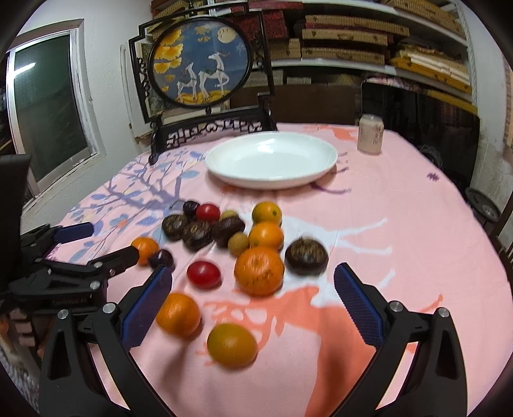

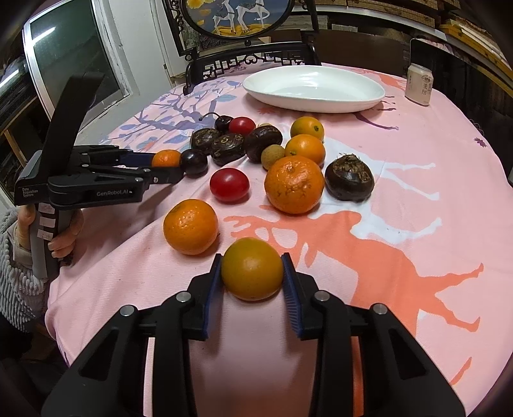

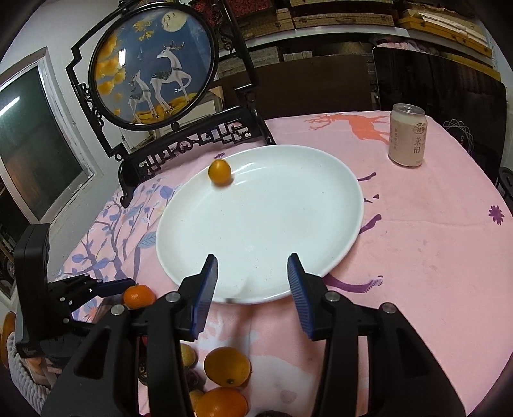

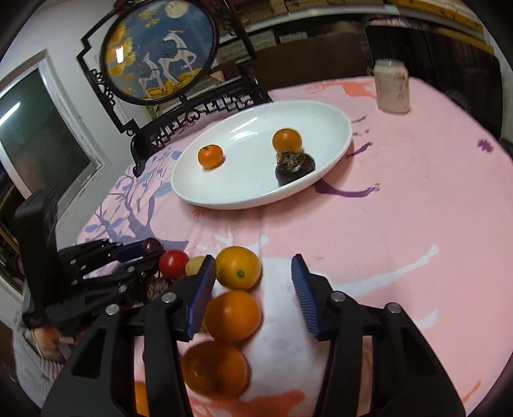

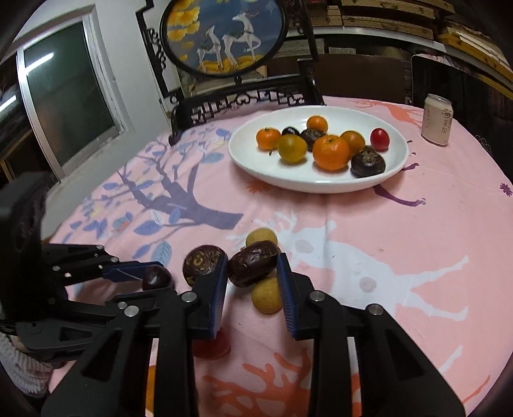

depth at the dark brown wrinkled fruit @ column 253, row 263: 0.12 m
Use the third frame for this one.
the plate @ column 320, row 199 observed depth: 0.24 m
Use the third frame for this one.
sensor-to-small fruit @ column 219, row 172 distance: 0.30 m
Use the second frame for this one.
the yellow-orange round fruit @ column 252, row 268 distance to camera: 0.10 m
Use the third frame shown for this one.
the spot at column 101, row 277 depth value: 0.25 m
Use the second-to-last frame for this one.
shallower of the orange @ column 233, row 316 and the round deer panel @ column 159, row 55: the orange
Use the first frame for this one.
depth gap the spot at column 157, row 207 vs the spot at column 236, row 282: 0.12 m
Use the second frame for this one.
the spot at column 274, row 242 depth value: 0.14 m
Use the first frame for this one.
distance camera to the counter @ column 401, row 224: 0.21 m
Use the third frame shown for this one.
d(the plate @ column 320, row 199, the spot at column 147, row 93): 0.41 m
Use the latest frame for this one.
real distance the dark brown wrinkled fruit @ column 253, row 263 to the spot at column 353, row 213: 0.12 m
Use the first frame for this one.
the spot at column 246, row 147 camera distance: 0.46 m
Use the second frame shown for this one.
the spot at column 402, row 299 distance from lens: 0.09 m
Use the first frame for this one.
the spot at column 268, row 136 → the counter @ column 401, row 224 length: 0.37 m
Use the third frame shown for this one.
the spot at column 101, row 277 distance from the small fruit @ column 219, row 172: 0.28 m
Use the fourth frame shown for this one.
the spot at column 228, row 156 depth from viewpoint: 0.30 m
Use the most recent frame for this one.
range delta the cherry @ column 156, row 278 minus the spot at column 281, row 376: 0.05 m
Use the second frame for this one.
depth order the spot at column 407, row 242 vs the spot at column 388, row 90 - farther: the spot at column 388, row 90
